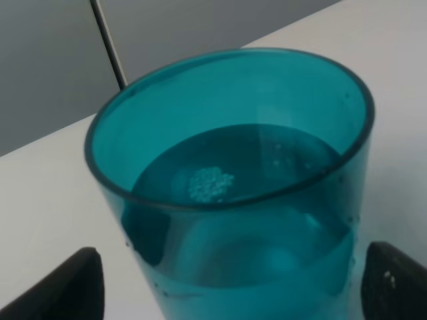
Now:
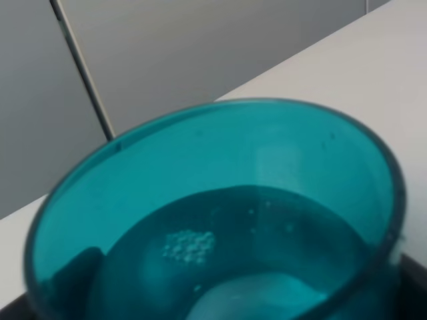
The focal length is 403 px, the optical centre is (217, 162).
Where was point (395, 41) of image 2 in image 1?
[409, 15]
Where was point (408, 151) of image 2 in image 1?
[395, 121]
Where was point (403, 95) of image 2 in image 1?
[404, 69]
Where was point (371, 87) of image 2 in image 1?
[376, 59]
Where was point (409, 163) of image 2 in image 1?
[393, 132]
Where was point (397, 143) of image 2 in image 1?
[387, 113]
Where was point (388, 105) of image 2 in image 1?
[387, 78]
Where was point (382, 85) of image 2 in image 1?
[386, 57]
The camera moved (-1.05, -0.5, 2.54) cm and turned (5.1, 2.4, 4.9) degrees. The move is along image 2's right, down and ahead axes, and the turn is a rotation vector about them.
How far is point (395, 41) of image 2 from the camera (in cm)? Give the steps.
Match in image 1: (409, 15)
Lens distortion: small
With the camera's turn undone = (409, 15) rotated by (-5.1, -2.4, -4.9) degrees = (372, 42)
Parallax in x = 372 − 395 = -23 px
Pixels from centre = 372 − 217 = 155 px
Depth = (focal length × move right − pixels from centre × move ahead) / parallax = (403 × (-1.05) − 155 × 2.54) / (-23) = (-423.15 − 393.7) / (-23) = -816.85 / (-23) = 35.5 cm
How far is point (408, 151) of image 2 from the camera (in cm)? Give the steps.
Match in image 1: (395, 121)
Lens distortion: small
With the camera's turn undone = (395, 121) rotated by (-5.1, -2.4, -4.9) degrees = (372, 143)
Parallax in x = 372 − 408 = -36 px
Pixels from centre = 372 − 217 = 155 px
Depth = (focal length × move right − pixels from centre × move ahead) / parallax = (403 × (-1.05) − 155 × 2.54) / (-36) = (-423.15 − 393.7) / (-36) = -816.85 / (-36) = 22.7 cm
